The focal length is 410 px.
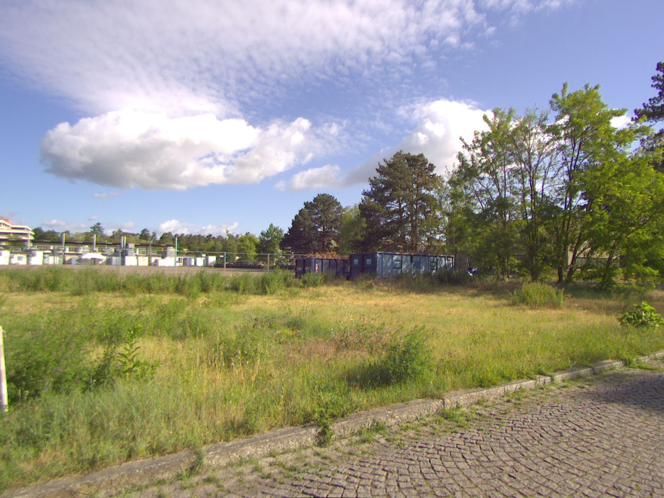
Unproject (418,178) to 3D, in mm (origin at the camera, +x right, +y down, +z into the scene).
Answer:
(13657, -10650, 64644)

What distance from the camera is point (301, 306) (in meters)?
11.0

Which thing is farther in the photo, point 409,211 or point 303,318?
point 409,211

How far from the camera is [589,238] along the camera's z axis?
64.3 ft

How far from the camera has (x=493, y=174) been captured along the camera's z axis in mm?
24472

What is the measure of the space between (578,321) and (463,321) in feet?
8.28

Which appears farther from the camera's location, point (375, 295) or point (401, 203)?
point (401, 203)

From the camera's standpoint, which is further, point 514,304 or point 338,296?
point 338,296

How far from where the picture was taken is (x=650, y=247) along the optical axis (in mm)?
17000

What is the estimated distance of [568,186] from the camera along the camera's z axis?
62.5 feet

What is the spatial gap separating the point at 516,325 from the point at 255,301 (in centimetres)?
791

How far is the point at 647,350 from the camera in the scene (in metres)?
7.29

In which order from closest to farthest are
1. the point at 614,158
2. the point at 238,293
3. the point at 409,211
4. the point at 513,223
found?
the point at 238,293 < the point at 614,158 < the point at 513,223 < the point at 409,211

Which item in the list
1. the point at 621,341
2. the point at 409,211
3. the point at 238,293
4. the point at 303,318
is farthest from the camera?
the point at 409,211

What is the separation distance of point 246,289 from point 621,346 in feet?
40.8

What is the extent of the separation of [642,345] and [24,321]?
1148cm

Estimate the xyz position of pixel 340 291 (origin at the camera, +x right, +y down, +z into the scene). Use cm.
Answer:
(33, 169, 1673)

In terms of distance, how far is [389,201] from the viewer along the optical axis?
64.7 metres

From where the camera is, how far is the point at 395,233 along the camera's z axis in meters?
66.2

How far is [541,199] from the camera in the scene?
21242mm

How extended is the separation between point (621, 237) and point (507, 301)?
9.36 metres

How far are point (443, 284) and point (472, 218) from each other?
204 inches

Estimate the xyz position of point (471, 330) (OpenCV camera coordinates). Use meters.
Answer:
(2.94, 1.65, 8.62)
